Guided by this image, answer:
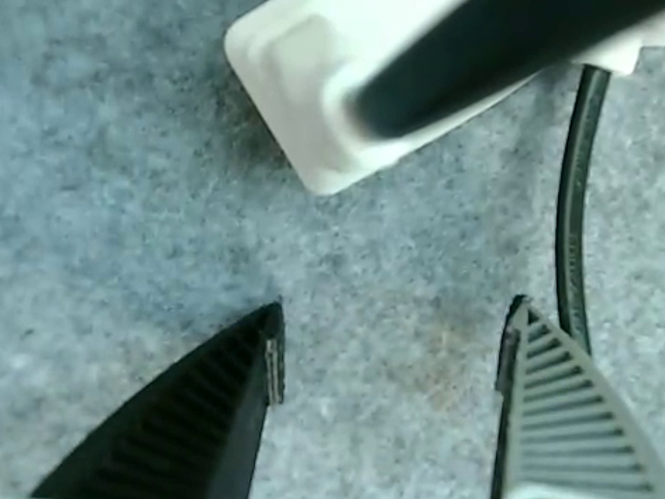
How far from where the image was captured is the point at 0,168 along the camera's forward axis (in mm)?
103

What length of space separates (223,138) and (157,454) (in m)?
0.053

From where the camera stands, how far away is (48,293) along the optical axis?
11.0 cm

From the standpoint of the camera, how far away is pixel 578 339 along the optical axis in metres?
0.127

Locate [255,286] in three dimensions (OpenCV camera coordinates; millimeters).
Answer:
(-14, 7, 118)

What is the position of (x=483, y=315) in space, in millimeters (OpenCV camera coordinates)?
(31, 13, 131)

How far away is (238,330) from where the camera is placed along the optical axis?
11.1cm

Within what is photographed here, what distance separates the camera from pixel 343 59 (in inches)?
3.37

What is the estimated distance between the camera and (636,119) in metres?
0.129

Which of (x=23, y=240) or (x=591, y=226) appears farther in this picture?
(x=591, y=226)

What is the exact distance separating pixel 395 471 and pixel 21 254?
8.5 centimetres

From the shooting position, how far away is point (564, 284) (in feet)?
0.418

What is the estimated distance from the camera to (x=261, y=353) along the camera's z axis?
0.351 ft

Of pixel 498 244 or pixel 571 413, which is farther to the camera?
pixel 498 244

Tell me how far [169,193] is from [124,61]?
23 mm

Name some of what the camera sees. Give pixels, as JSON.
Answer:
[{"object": "white plastic block", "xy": [336, 78]}]
